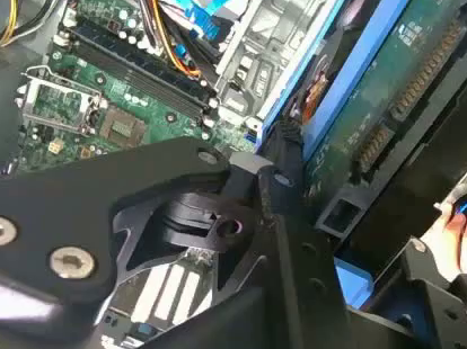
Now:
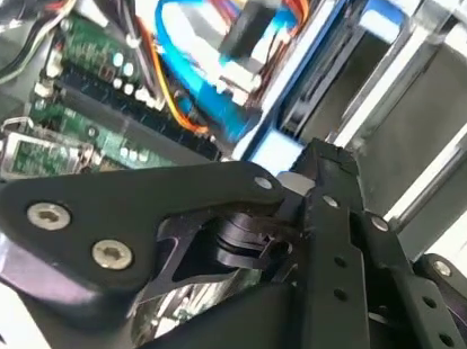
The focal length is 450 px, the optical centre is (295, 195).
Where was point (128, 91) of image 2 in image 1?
[131, 41]
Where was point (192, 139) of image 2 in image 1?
[185, 82]
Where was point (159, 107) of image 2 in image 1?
[158, 53]
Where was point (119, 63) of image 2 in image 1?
[124, 18]
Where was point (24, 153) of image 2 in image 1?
[41, 100]
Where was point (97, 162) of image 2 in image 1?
[105, 107]
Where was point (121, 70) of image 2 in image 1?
[125, 23]
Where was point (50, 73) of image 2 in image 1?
[67, 24]
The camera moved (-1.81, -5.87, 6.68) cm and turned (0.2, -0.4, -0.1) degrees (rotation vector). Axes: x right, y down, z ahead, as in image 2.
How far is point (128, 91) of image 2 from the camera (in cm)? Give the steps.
In image 1: (131, 41)
Lens distortion: small
Without the rotation = (131, 41) rotated by (-0.2, 0.4, 0.1) degrees = (135, 43)
Disparity in y = 43 - 91 = -48 px
Pixels from centre = 43 - 195 = -152 px
Depth = (focal length * move down - pixels from centre * move ahead) / disparity = (450 * (-5.87) - (-152) * 6.68) / (-48) = (-2641.5 - (-1015.36)) / (-48) = -1626.14 / (-48) = 33.9 cm
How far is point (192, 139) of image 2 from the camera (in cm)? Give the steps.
In image 1: (185, 82)
Lens distortion: small
Without the rotation = (185, 82) rotated by (-0.2, 0.4, 0.1) degrees = (189, 84)
Disparity in y = 84 - 139 = -55 px
Pixels from centre = 84 - 195 = -111 px
Depth = (focal length * move down - pixels from centre * move ahead) / disparity = (450 * (-5.87) - (-111) * 6.68) / (-55) = (-2641.5 - (-741.48)) / (-55) = -1900.02 / (-55) = 34.5 cm
